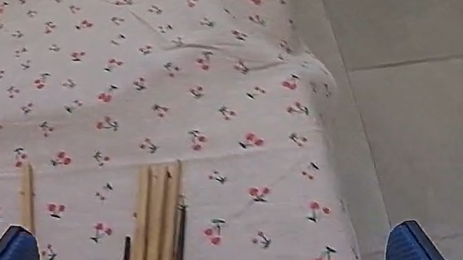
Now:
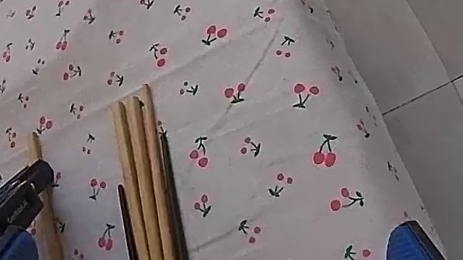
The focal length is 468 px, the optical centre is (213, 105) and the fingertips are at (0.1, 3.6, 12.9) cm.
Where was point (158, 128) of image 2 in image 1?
[179, 200]
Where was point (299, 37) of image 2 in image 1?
[322, 167]
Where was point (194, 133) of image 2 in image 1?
[212, 214]
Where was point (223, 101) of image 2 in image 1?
[246, 197]
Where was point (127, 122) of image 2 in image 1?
[152, 186]
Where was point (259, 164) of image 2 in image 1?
[266, 255]
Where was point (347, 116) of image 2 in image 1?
[347, 239]
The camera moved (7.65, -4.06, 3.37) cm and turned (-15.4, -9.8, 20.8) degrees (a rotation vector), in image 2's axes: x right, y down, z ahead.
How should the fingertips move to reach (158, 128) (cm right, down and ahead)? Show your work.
In image 1: (179, 200)
Lens distortion: small
Without the rotation = (179, 200) rotated by (15.4, 9.8, -20.8) degrees = (271, 67)
Disparity in x = 271 - 158 = 113 px
Pixels from centre = 271 - 213 = 58 px
Depth = (focal length × move right - pixels from centre × move ahead) / disparity = (468 × 7.65 - 58 × 3.37) / 113 = (3580.2 - 195.46) / 113 = 3384.74 / 113 = 30.0 cm
Right of the camera = (x - centre x) × depth / focal length = (158 - 213) × 30.0 / 468 = -3.5 cm
Down from the camera = (y - centre y) × depth / focal length = (128 - 105) × 30.0 / 468 = 1.5 cm
From the fingertips = (right, down, depth) - fingertips = (-3.5, 1.5, 30.0) - (0.1, 3.6, 12.9) = (-3.6, -2.1, 17.1) cm
If I closed now, would that point be between the fingertips? no
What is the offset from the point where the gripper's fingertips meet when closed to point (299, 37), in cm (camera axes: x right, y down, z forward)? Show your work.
In image 1: (322, 167)
Lens distortion: small
Without the rotation = (322, 167) rotated by (15.4, 9.8, -20.8) degrees = (404, -19)
Disparity in x = 404 - 299 = 105 px
Pixels from centre = 404 - 213 = 191 px
Depth = (focal length × move right - pixels from centre × move ahead) / disparity = (468 × 7.65 - 191 × 3.37) / 105 = (3580.2 - 643.67) / 105 = 2936.53 / 105 = 28.0 cm
Right of the camera = (x - centre x) × depth / focal length = (299 - 213) × 28.0 / 468 = 5.1 cm
Down from the camera = (y - centre y) × depth / focal length = (37 - 105) × 28.0 / 468 = -4.1 cm
From the fingertips = (right, down, depth) - fingertips = (5.1, -4.1, 28.0) - (0.1, 3.6, 12.9) = (5.0, -7.7, 15.1) cm
If I closed now, would that point be between the fingertips? no
